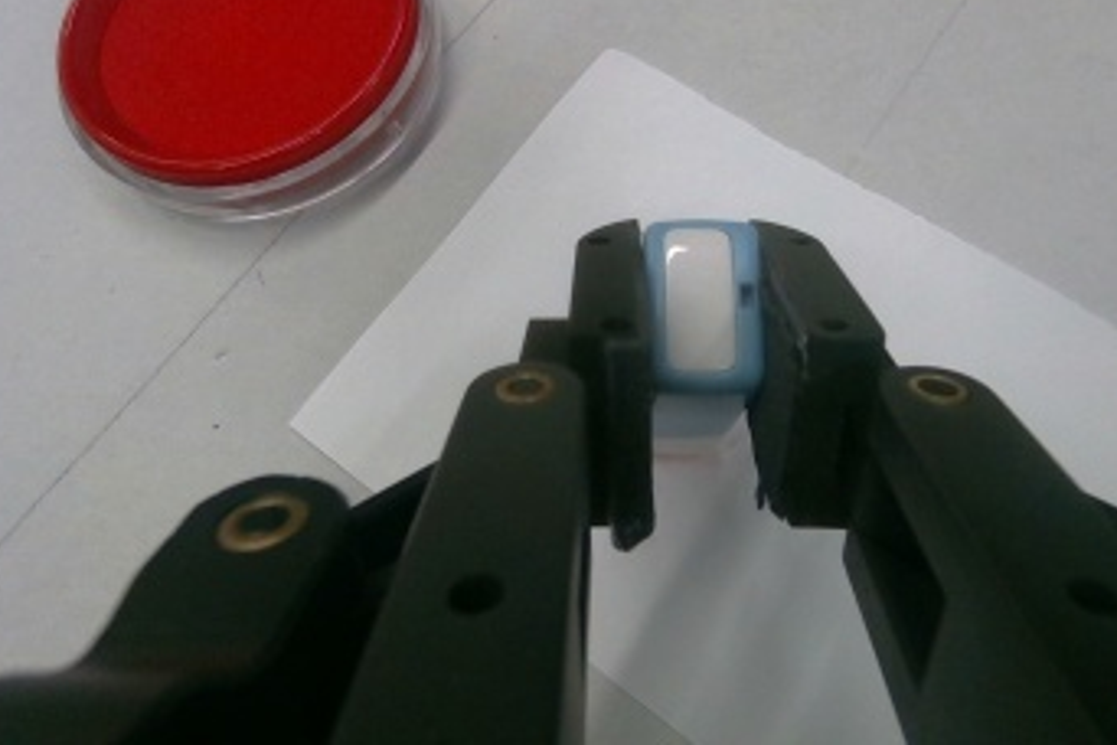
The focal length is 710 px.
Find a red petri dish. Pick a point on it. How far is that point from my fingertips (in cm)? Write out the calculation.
Where the fingertips would meet: at (674, 322), depth ≈ 10.8 cm
Red petri dish: at (246, 66), depth ≈ 14.7 cm
Ahead = object depth - fingertip depth = 14.7 - 10.8 = 3.9 cm
Right of the fingertips ≈ -8.8 cm
Down from the fingertips ≈ -5.5 cm
Straight-line distance = √(ahead² + right² + down²) = √(3.9² + (-8.8)² + (-5.5)²) = 11.1 cm
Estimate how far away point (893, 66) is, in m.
0.154
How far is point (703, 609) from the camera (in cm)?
12.3
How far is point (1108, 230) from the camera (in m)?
0.140
